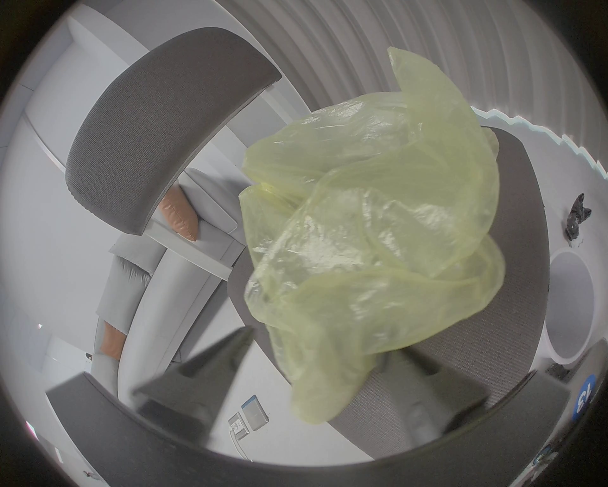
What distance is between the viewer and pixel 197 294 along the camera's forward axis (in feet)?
2.675

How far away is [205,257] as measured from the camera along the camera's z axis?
0.837ft

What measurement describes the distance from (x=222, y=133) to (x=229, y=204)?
0.361 metres

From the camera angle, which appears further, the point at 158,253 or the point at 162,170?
the point at 158,253

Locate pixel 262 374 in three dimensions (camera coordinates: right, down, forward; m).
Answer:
(-0.184, 0.570, 0.591)

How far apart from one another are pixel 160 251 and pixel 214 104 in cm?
122.1

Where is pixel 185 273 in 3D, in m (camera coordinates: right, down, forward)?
(-0.643, 0.159, 0.763)

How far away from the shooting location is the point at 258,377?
0.591 metres

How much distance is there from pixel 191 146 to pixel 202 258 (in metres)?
0.179

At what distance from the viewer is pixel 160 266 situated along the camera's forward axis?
2.973ft

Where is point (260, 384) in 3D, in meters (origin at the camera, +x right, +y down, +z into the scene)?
(-0.191, 0.607, 0.566)

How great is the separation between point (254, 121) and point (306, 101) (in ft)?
2.353

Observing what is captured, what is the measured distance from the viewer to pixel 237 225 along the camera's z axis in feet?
2.652

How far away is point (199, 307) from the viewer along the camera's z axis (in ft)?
2.782

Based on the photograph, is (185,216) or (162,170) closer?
(162,170)

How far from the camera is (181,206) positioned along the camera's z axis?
2.091 ft

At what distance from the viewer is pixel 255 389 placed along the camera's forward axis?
22.00 inches

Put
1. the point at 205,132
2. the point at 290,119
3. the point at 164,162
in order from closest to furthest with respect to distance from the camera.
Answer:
the point at 164,162 < the point at 205,132 < the point at 290,119

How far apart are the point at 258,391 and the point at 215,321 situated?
22.33 inches

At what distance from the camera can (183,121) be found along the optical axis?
0.165 m

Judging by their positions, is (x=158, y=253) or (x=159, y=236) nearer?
(x=159, y=236)

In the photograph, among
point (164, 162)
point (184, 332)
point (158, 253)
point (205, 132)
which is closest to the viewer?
point (164, 162)

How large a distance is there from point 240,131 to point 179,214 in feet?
3.432
